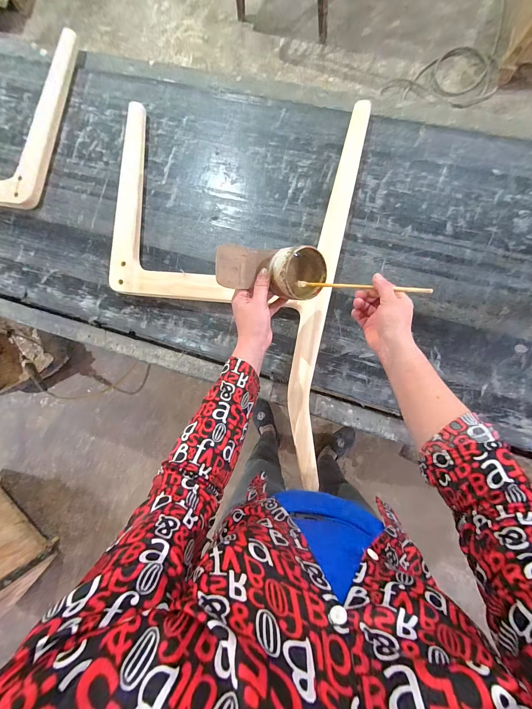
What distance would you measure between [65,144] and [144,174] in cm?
22.1

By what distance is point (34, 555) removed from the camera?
47.27 inches

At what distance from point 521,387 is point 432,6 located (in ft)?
6.083

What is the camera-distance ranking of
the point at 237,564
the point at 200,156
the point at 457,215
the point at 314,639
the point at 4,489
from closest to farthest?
the point at 314,639 → the point at 237,564 → the point at 457,215 → the point at 200,156 → the point at 4,489

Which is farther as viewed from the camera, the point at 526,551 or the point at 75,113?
the point at 75,113

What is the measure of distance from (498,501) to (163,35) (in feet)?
7.620

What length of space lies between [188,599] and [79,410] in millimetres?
1484

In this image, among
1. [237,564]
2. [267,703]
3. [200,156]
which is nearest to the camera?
[267,703]

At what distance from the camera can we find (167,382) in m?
1.358

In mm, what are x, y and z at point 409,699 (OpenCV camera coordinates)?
(77, 185, 149)

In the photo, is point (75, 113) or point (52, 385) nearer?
point (75, 113)

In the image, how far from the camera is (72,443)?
1.368m

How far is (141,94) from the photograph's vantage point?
0.677 m

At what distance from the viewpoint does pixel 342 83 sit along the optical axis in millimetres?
1312

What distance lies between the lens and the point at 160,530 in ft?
0.844

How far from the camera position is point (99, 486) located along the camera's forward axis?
1.327 m

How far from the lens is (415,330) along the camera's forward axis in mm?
569

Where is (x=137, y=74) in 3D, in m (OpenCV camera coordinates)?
(-0.303, -0.659, 0.670)

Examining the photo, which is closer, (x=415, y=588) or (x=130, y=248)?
(x=415, y=588)

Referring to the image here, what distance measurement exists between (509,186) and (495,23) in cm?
136.3

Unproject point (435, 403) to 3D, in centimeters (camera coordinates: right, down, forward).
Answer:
(20.8, 6.1, 35.1)

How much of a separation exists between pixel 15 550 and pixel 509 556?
168.3cm

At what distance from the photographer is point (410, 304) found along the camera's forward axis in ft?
1.399
